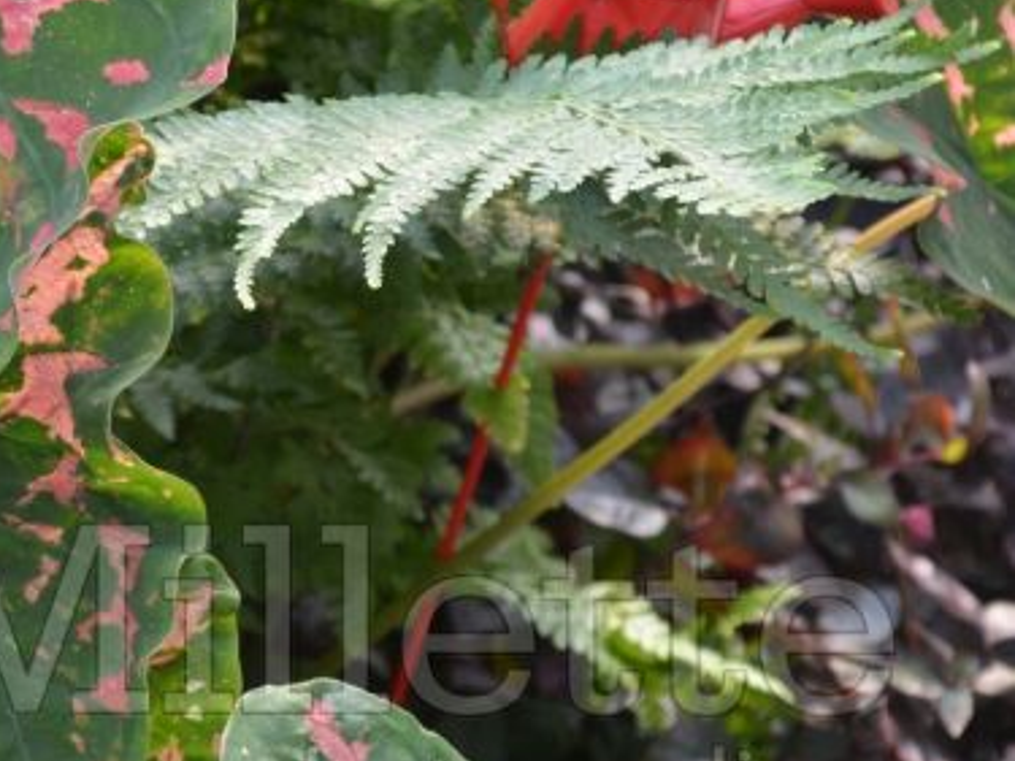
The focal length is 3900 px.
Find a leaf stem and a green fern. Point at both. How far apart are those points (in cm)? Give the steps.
Leaf stem: at (672, 396), depth ≈ 106.4 cm
Green fern: at (548, 144), depth ≈ 86.0 cm
Offset across the image ≈ 7.3 cm
Depth offset = 106.4 - 86.0 = 20.4 cm
Straight-line distance = √(offset across the image² + depth offset²) = √(7.3² + 20.4²) = 21.7 cm
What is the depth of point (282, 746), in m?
0.849
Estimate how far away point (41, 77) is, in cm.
84.7
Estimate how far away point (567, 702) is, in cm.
114.7
